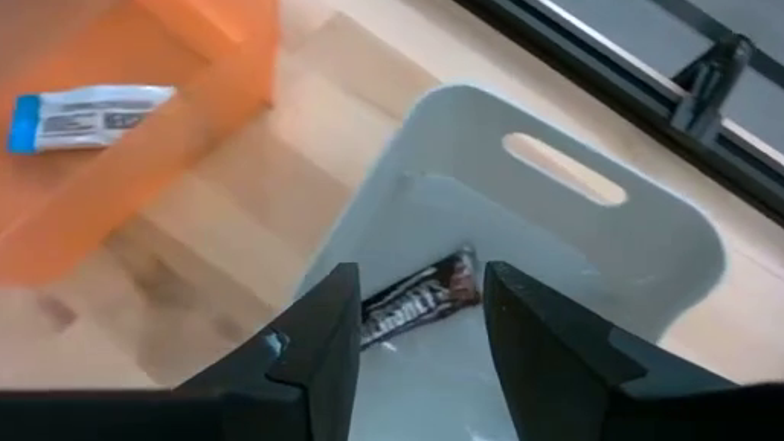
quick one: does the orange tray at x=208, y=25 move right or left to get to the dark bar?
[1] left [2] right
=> [2]
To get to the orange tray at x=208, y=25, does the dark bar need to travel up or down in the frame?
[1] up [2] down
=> [1]
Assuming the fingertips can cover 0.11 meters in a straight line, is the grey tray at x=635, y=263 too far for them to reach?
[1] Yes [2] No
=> [1]
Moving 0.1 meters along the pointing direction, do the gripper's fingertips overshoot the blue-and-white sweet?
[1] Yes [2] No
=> [2]
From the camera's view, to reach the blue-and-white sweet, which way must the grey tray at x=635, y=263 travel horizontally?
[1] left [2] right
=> [1]
